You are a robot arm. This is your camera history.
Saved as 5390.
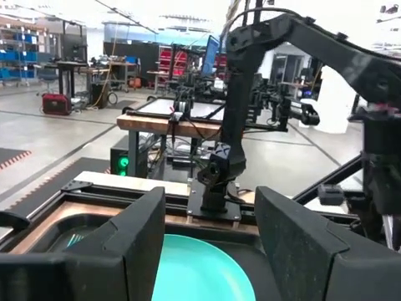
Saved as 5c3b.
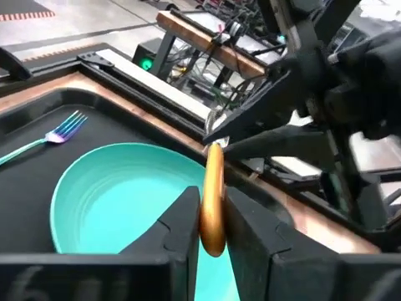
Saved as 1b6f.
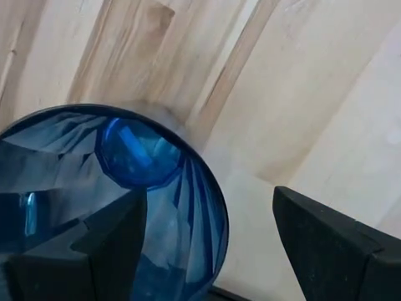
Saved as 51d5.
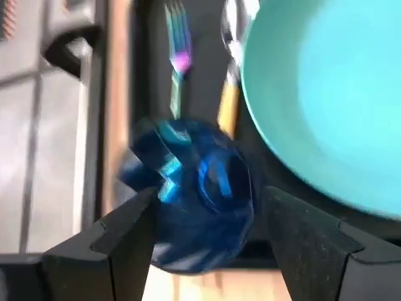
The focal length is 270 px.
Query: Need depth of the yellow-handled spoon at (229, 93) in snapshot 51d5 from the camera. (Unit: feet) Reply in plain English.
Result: I'd say 0.9 ft.
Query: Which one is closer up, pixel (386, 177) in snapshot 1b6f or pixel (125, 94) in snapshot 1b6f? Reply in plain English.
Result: Pixel (125, 94) in snapshot 1b6f is closest.
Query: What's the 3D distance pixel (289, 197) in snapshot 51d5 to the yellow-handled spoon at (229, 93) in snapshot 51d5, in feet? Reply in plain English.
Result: Approximately 0.6 ft.
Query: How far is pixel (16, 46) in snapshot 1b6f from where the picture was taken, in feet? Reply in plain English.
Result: Its depth is about 0.6 ft.
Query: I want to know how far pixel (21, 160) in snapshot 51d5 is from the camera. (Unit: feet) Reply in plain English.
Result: Roughly 5.6 ft from the viewpoint.
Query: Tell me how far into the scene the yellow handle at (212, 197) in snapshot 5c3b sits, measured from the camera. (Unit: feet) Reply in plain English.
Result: 0.3 ft from the camera.
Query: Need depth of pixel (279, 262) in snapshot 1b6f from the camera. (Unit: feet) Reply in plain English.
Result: Estimated at 0.8 ft.
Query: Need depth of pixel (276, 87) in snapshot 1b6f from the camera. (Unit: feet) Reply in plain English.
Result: Its depth is about 0.7 ft.
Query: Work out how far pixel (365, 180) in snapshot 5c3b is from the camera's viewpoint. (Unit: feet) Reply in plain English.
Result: Maybe 0.6 ft.
